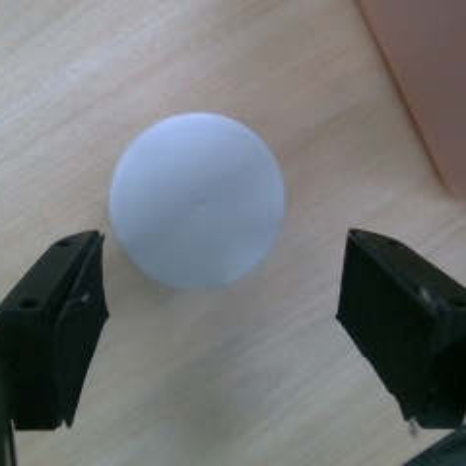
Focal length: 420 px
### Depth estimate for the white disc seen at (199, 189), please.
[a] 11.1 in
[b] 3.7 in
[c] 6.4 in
[b]

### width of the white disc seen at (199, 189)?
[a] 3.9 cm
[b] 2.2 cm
[a]

